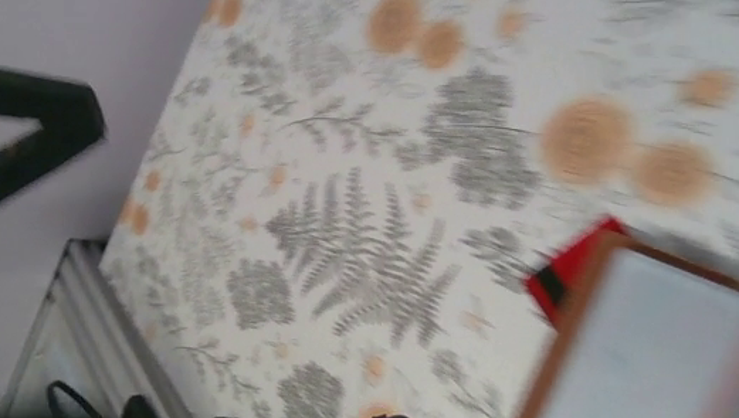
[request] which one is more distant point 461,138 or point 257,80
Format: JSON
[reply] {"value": "point 257,80"}
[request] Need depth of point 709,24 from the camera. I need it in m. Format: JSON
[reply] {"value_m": 0.27}
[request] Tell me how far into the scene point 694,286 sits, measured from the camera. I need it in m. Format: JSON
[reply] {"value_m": 0.26}
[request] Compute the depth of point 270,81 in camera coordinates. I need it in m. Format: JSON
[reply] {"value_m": 0.45}
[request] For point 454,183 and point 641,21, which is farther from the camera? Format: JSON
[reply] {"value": "point 454,183"}
